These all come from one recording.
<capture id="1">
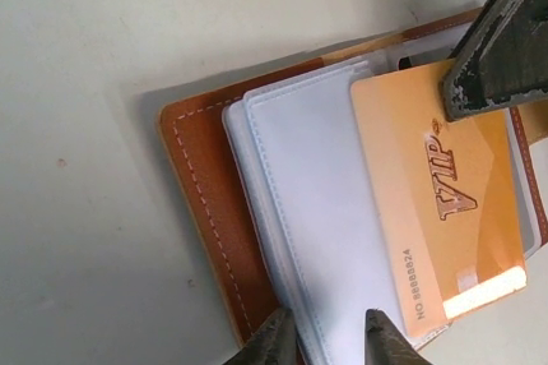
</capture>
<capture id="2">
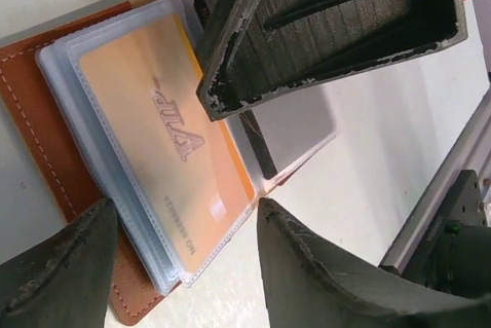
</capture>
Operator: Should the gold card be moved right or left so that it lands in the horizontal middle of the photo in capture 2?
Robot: right
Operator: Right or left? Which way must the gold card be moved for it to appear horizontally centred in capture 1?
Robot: left
